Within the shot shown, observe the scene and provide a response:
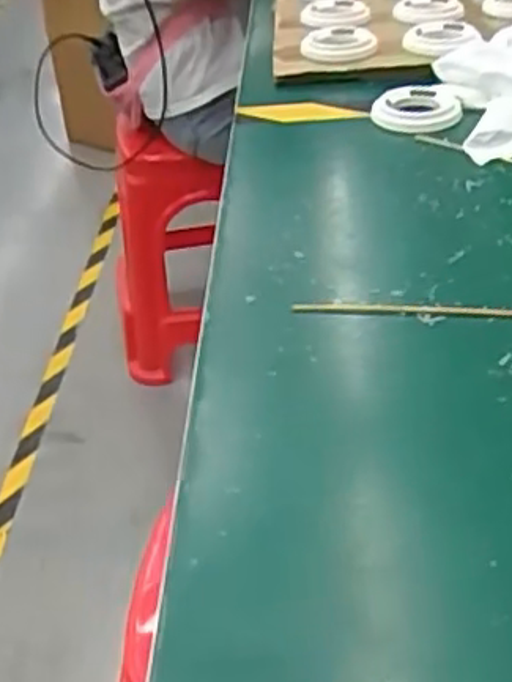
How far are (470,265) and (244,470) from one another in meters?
0.23

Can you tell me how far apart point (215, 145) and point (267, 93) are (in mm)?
711

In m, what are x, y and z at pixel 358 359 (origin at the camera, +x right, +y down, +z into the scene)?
(0.055, 0.010, 0.492)

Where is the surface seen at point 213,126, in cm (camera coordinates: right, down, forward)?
(-7.2, -36.5, 156.1)

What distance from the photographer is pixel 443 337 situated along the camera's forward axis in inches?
19.91

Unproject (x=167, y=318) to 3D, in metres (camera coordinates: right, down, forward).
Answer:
(-0.172, -0.043, 1.797)

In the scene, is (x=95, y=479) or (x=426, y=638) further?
(x=95, y=479)

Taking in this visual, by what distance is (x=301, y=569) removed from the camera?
0.37 m

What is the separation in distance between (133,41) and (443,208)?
1.07 m

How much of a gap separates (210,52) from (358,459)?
4.117ft

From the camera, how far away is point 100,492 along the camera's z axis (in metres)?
1.61

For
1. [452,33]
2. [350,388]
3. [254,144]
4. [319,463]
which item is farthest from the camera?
[452,33]

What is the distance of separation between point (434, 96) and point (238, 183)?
221 mm

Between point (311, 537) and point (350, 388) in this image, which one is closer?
point (311, 537)

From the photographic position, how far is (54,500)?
1.58m

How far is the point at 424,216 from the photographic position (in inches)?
25.14

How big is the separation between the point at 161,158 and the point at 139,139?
91mm

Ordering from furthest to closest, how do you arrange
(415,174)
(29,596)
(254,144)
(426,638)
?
(29,596) → (254,144) → (415,174) → (426,638)

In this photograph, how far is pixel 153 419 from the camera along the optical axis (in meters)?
1.78

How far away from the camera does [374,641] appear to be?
1.104ft

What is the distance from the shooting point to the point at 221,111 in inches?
60.54

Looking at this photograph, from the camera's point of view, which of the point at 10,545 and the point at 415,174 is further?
the point at 10,545

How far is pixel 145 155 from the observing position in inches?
64.82
